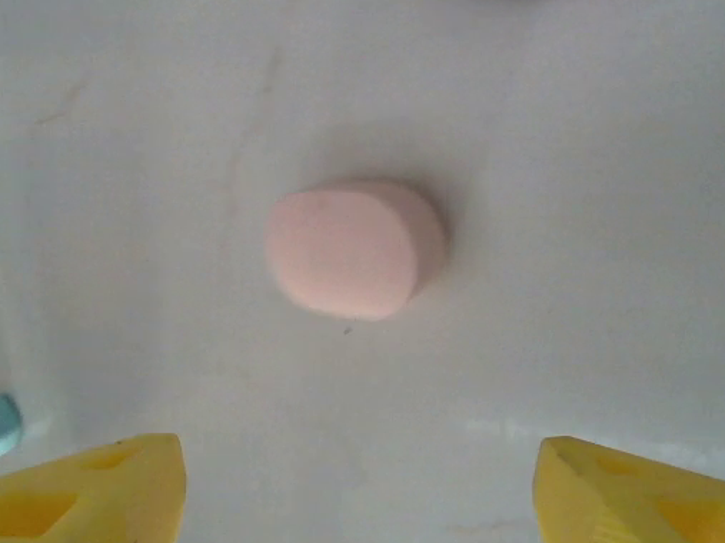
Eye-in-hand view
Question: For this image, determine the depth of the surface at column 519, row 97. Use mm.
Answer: About 150 mm.

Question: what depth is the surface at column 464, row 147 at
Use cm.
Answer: The camera is 16.3 cm from the surface at column 464, row 147.

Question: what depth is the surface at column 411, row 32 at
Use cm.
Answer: Its depth is about 16.2 cm.

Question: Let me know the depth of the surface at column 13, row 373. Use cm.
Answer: The depth is 42.9 cm.

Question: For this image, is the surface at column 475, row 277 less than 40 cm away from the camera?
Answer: yes

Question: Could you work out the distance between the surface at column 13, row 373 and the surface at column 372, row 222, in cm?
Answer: The distance is about 39.7 cm.

